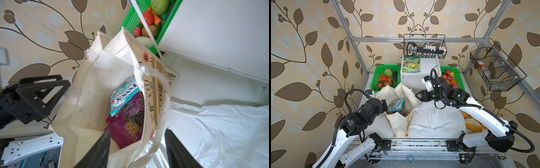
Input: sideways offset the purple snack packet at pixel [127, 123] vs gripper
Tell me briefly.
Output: Around 0.03 meters to the left.
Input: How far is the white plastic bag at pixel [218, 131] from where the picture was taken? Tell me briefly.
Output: Close to 0.29 meters.
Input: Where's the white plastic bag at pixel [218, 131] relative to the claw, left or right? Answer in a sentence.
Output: I'm going with right.
